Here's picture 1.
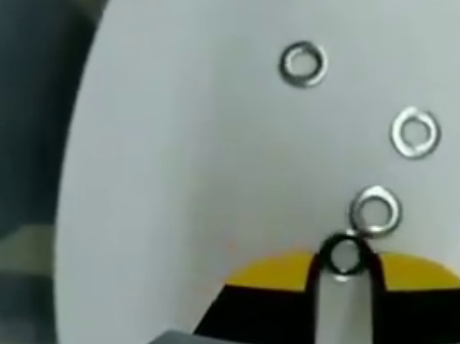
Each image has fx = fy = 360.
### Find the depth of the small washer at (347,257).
Around 12.2 cm.

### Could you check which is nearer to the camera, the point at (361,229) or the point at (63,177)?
The point at (361,229).

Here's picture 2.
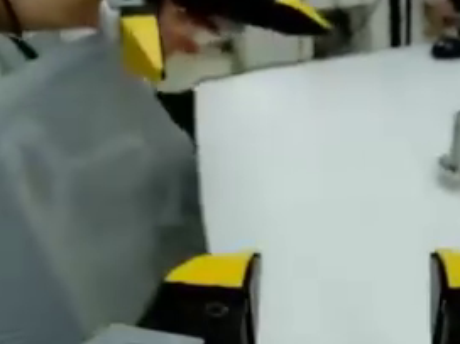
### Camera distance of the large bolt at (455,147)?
Around 24.8 cm.

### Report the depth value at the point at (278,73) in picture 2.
Around 57.5 cm.

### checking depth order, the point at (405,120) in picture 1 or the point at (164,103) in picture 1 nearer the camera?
The point at (405,120) in picture 1.

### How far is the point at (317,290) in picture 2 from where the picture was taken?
Around 21.5 cm.

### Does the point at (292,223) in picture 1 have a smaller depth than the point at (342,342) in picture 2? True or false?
True.

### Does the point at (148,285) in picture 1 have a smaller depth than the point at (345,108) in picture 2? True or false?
True.

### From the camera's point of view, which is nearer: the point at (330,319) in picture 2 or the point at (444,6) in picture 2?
The point at (330,319) in picture 2.

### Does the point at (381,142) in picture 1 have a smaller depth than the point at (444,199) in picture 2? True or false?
True.

